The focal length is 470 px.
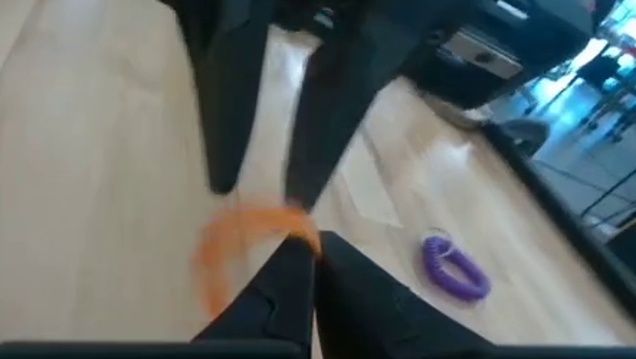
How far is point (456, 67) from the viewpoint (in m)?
0.18

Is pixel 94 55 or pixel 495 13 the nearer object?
pixel 495 13

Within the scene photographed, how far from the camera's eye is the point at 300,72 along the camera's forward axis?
1.506 ft

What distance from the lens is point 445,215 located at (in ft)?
1.31

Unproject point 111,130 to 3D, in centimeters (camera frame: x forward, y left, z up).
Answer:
(25.1, 11.6, 2.7)

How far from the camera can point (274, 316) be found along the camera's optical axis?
0.215 ft

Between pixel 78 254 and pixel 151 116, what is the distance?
0.12m

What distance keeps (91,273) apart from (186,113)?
0.15 meters

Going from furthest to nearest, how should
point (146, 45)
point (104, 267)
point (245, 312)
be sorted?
1. point (146, 45)
2. point (104, 267)
3. point (245, 312)

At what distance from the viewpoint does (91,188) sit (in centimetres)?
21.5

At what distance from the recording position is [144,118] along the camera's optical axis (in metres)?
0.28

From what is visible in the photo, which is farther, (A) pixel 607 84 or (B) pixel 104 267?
(A) pixel 607 84

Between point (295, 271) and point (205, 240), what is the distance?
0.523 feet

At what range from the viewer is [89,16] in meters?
0.33

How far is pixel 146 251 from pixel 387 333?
16.9 cm

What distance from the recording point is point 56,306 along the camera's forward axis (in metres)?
0.17

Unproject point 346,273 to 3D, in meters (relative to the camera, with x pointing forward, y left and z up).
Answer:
(0.083, -0.005, -0.016)

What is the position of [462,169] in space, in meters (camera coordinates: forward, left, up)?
(0.499, -0.149, 0.011)

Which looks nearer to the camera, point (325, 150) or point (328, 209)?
point (325, 150)

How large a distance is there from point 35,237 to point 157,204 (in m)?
0.06

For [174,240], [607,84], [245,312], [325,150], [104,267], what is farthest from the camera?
[607,84]

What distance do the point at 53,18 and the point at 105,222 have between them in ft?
0.59

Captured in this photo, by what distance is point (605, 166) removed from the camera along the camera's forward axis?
11.679ft
